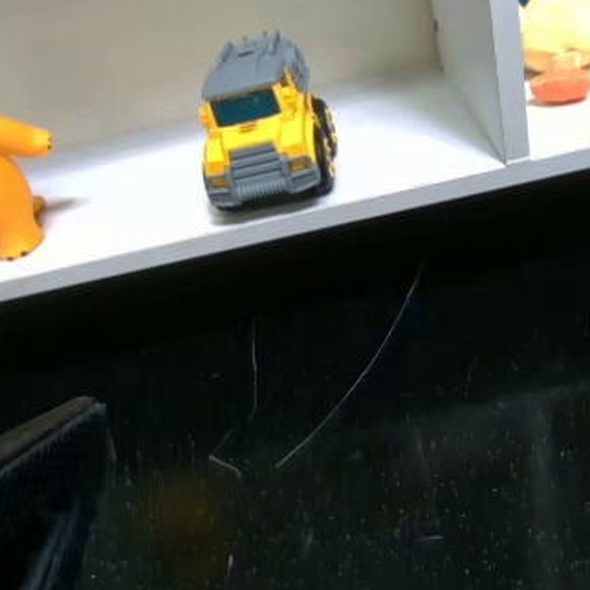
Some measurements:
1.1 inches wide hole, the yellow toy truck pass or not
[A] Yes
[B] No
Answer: [B]
